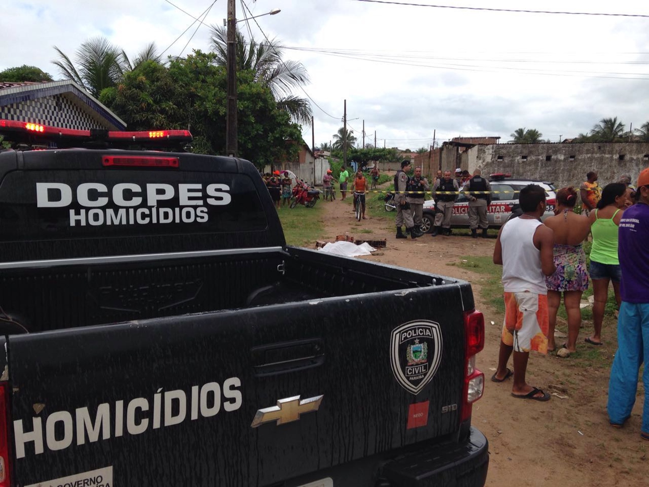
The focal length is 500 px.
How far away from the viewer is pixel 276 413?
65.3 inches

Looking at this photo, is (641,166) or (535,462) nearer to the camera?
(535,462)

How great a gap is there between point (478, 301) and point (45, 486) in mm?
6780

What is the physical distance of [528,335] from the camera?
4070 millimetres

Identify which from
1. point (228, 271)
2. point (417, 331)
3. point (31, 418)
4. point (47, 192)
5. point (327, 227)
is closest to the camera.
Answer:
point (31, 418)

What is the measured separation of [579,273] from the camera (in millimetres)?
4855

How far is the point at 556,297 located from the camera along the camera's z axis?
5.16 metres

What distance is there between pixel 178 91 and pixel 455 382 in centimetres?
1853

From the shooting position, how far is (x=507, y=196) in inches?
553

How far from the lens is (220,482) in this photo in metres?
1.58

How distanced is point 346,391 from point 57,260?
186 centimetres

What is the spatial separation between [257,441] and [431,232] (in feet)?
43.7

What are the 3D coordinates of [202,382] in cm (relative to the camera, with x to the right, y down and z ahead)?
(-38, 43, 154)

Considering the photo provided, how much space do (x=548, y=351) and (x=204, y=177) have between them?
4144 millimetres

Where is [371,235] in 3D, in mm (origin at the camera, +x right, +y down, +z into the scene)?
(1333, -227, 14102)

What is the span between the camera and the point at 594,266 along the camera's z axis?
5234 millimetres

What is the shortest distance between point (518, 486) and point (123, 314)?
266 centimetres

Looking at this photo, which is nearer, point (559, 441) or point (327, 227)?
point (559, 441)

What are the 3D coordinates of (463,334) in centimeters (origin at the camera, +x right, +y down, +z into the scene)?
(59, 39, 212)

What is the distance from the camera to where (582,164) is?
24375 millimetres

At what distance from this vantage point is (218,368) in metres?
1.56

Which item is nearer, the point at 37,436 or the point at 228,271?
the point at 37,436

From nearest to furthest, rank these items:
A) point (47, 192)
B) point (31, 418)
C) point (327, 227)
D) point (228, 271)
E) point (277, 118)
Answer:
1. point (31, 418)
2. point (47, 192)
3. point (228, 271)
4. point (327, 227)
5. point (277, 118)
